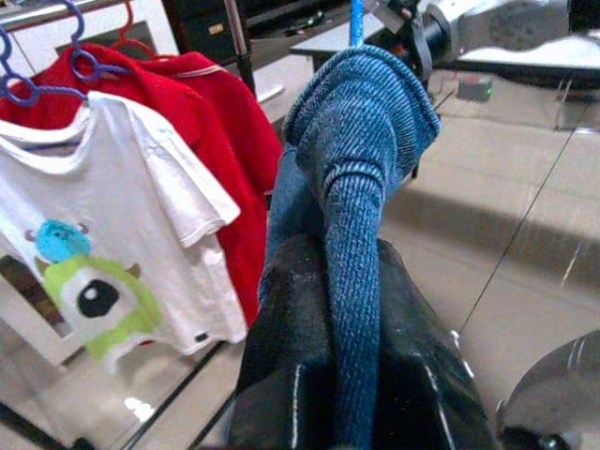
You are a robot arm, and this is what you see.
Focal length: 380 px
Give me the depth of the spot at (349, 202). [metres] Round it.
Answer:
0.07 metres
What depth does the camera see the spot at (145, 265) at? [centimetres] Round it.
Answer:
70 centimetres
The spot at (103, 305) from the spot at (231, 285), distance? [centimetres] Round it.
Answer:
25 centimetres
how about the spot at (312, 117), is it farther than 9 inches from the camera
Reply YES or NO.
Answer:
NO
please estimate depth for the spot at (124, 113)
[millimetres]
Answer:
523 millimetres
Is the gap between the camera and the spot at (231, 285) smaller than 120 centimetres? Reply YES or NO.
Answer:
YES
